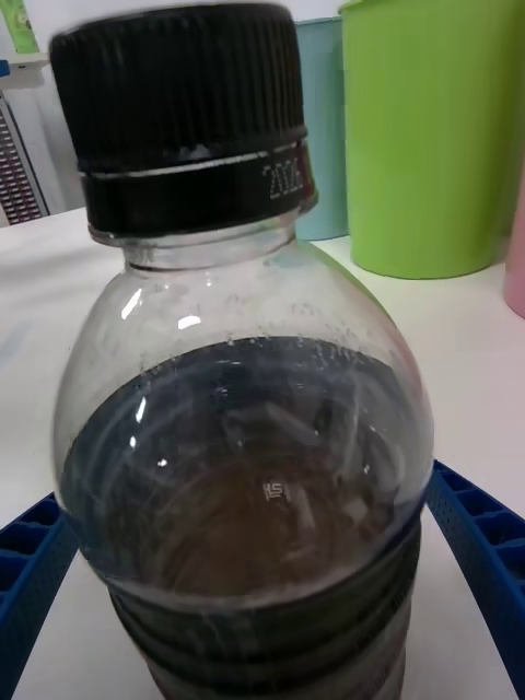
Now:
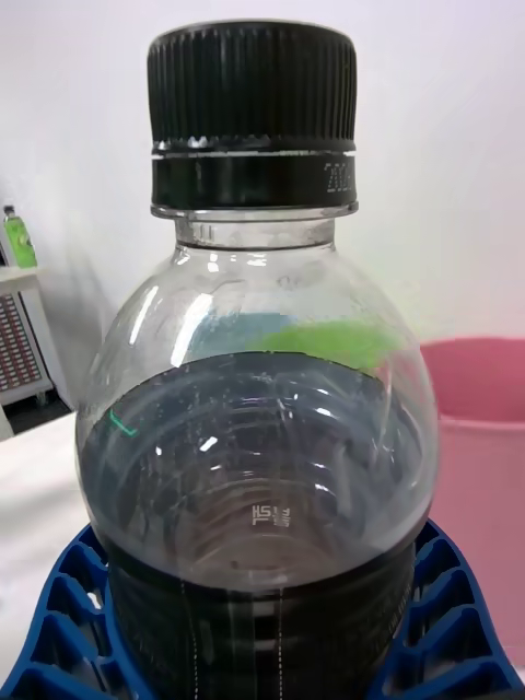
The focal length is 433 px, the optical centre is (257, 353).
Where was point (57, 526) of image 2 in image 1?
[83, 273]
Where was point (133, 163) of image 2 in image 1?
out of view
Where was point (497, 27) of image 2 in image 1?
out of view
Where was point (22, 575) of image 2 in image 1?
[48, 304]
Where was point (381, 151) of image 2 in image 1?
out of view
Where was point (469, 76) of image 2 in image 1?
out of view
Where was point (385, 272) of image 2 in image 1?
out of view
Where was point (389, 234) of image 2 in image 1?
out of view
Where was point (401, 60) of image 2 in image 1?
out of view
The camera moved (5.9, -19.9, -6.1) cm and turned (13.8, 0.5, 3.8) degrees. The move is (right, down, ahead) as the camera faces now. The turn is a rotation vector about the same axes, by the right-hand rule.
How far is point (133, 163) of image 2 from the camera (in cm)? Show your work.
Match in image 1: out of view, so can't triangulate
Depth by eye ≈ 92.6 cm
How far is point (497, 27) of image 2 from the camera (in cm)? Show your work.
Match in image 1: out of view, so can't triangulate
Depth by eye ≈ 33.8 cm
